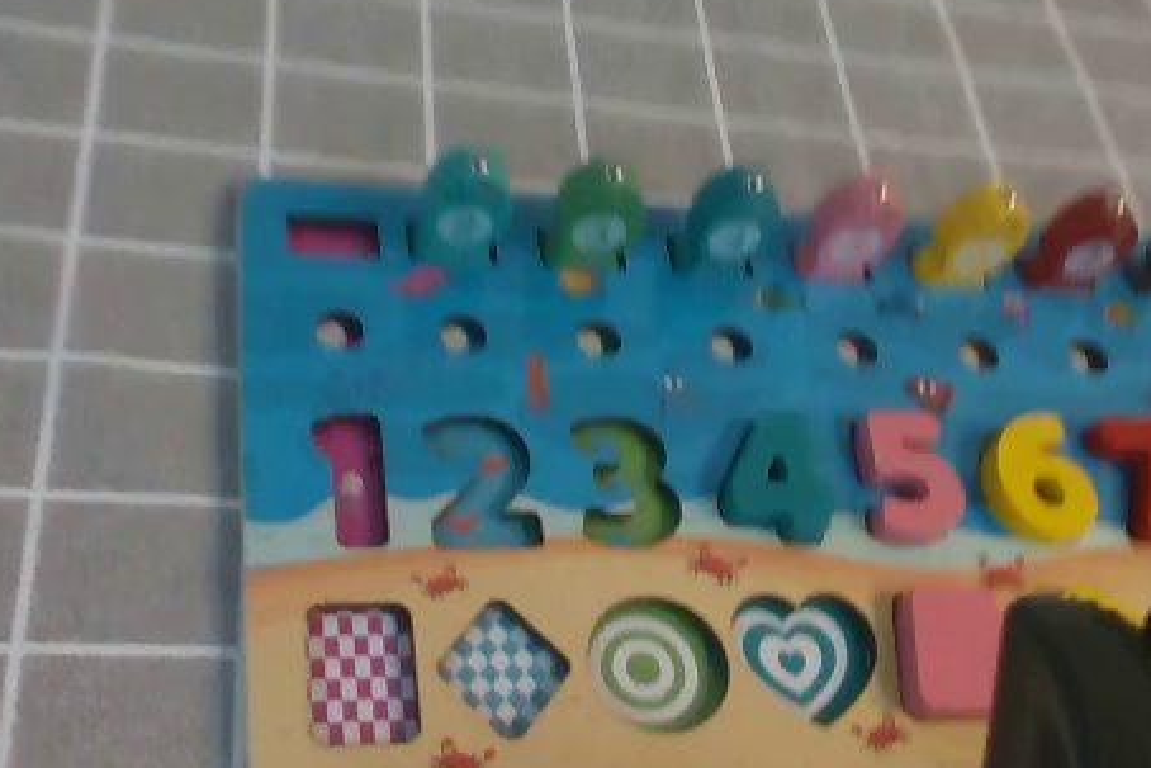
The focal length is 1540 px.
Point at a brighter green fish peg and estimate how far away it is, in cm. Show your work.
Location: (597, 221)
Opposite edges: (553, 215), (645, 215)
Size in pixels = 645 - 553 = 92 px
Actual size: about 2.5 cm
Depth = focal length * actual size / size in pixels = 1540 * 2.5 / 92 = 41.8 cm
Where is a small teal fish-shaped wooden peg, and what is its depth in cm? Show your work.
Location: (462, 221)
Opposite edges: (421, 197), (507, 218)
Size in pixels = sqrt((507 - 421)^2 + (218 - 197)^2) = 89 px
Actual size: about 2.4 cm
Depth = focal length * actual size / size in pixels = 1540 * 2.4 / 89 = 41.5 cm
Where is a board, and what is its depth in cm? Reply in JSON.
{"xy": [665, 495], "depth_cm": 39.6}
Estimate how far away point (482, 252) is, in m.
0.425
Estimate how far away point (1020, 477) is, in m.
0.415
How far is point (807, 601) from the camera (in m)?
0.388
